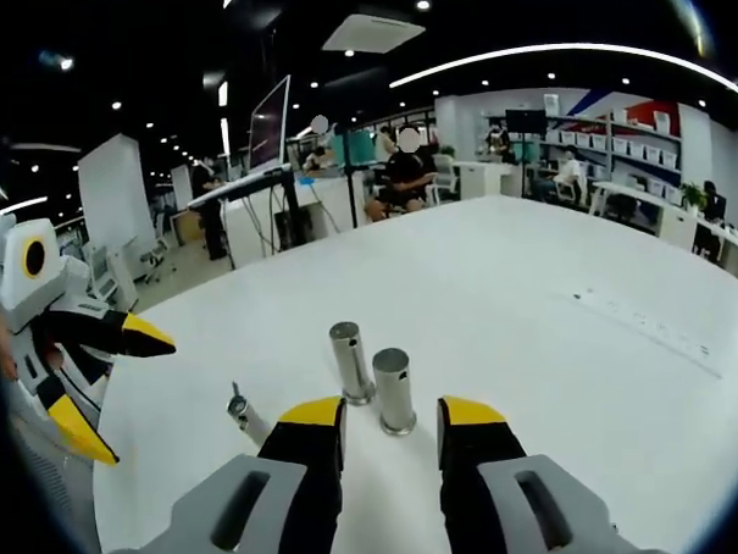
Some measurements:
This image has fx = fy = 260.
From where this photo was taken, how far away is pixel (226, 293)?
Answer: Its depth is about 37.9 cm.
From where this photo was taken, how far away is pixel (434, 488)?
Answer: Its depth is about 10.8 cm.
From where this photo was taken, how far away is pixel (404, 253)?
Answer: Its depth is about 43.1 cm.
From where this photo was taken, how far away is pixel (343, 208)?
Answer: Its depth is about 201.9 cm.
From where this photo was taken, how far away is pixel (194, 342)?
Answer: Its depth is about 26.4 cm.
